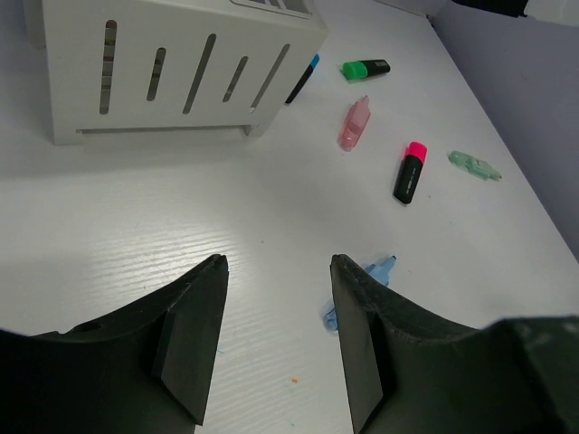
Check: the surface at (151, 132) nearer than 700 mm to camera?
Yes.
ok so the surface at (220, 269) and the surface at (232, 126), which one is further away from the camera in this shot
The surface at (232, 126).
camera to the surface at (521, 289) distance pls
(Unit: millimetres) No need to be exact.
Roughly 477 mm.
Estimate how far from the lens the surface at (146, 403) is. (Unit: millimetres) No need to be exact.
Roughly 71 mm.
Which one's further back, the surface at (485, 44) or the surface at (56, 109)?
The surface at (485, 44).
